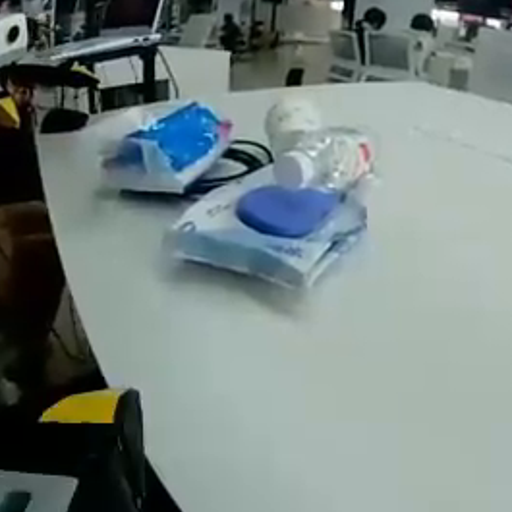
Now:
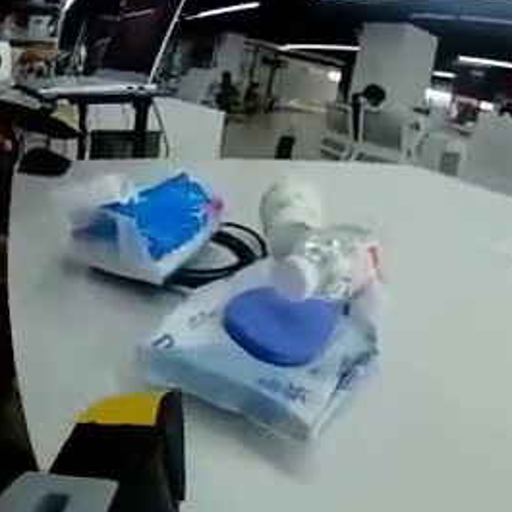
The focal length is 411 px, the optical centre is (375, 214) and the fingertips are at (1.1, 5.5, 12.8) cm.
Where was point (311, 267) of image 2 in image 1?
[307, 160]
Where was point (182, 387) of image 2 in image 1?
[202, 258]
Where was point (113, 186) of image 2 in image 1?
[134, 118]
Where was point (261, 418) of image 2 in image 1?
[265, 272]
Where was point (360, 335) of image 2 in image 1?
[353, 215]
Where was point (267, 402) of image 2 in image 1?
[270, 259]
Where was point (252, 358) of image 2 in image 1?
[259, 234]
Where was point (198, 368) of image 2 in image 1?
[215, 240]
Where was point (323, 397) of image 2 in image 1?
[316, 254]
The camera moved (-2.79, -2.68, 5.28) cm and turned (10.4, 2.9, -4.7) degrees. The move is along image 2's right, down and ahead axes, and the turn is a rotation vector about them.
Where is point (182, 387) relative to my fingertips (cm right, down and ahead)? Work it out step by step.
Match in image 1: (202, 258)
Lens distortion: too large to triangulate
Estimated depth ≈ 19.0 cm
Right of the camera ≈ -10.4 cm
Down from the camera ≈ 9.3 cm
From the fingertips = (right, down, depth) - fingertips = (-10.4, 9.3, 19.0) - (1.1, 5.5, 12.8) = (-11.5, 3.8, 6.2) cm
Would closing now pinch that exact spot? no
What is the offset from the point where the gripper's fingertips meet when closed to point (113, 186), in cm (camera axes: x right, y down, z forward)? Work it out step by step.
Match in image 1: (134, 118)
Lens distortion: too large to triangulate
Estimated depth ≈ 26.6 cm
Right of the camera ≈ -20.0 cm
Down from the camera ≈ -2.1 cm
From the fingertips = (right, down, depth) - fingertips = (-20.0, -2.1, 26.6) - (1.1, 5.5, 12.8) = (-21.1, -7.6, 13.8) cm
Would closing now pinch that exact spot? no
